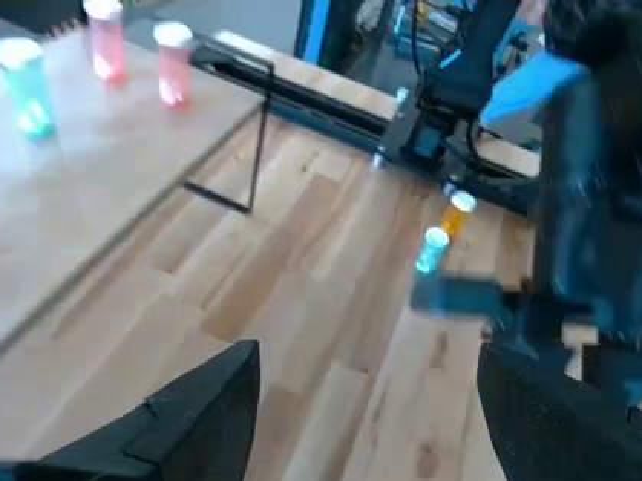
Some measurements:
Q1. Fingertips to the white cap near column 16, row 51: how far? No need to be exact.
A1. around 0.35 metres

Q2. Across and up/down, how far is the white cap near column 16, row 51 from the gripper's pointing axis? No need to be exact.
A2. left: 0.22 metres, up: 0.09 metres

